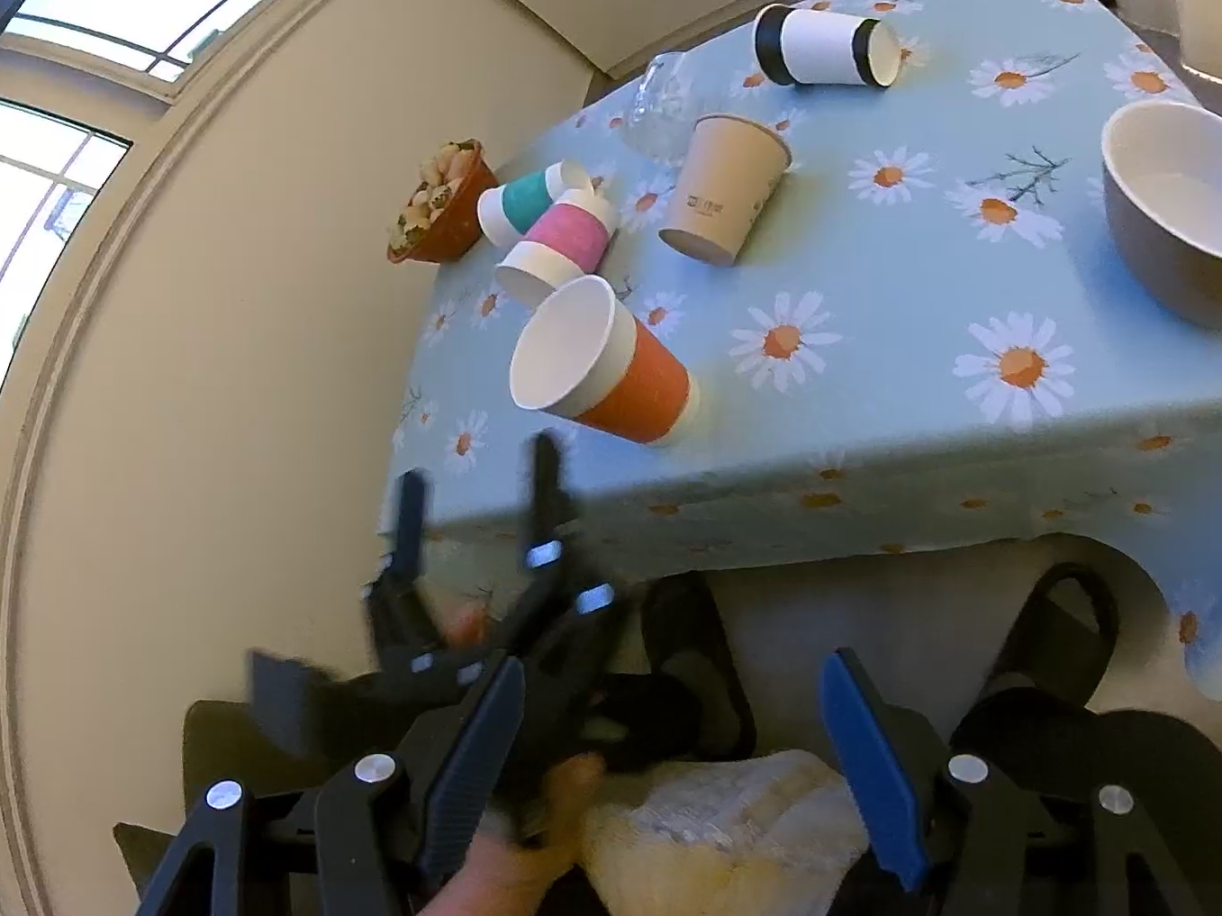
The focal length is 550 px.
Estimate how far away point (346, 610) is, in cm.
74.1
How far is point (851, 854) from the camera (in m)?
0.296
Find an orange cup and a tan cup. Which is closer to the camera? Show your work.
Orange cup: pixel (586, 361), depth ≈ 25.1 cm
Tan cup: pixel (737, 162), depth ≈ 27.8 cm
Comparison: 25.1 < 27.8
Answer: orange cup
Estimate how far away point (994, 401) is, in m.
0.215
